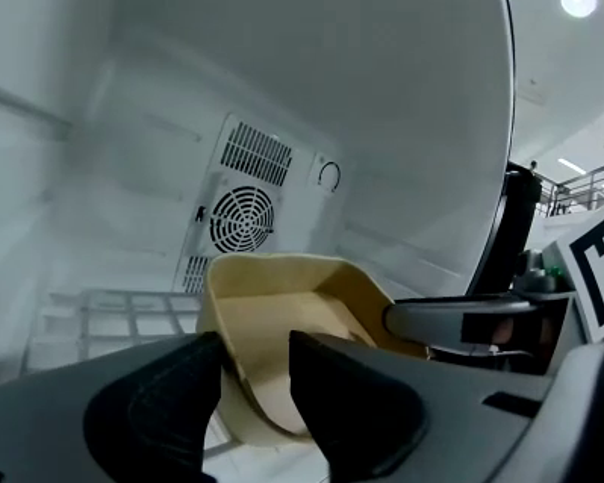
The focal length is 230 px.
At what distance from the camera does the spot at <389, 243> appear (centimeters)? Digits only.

31.5

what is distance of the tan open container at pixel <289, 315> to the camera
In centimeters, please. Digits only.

15.9

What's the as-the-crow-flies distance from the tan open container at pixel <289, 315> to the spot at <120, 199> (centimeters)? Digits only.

16.6

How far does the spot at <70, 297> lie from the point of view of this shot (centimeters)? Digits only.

14.0

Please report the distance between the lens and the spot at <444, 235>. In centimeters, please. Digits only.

27.3

